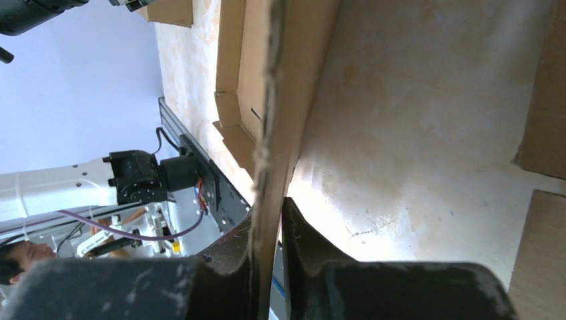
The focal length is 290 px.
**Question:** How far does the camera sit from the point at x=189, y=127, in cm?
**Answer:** 56.5 cm

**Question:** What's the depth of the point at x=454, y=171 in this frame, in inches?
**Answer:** 5.8 in

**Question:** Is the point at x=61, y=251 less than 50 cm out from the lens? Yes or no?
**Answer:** No

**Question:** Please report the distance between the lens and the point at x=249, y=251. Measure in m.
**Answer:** 0.078 m

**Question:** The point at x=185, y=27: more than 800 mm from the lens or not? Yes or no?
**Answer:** No

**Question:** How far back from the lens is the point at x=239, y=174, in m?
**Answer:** 0.400 m

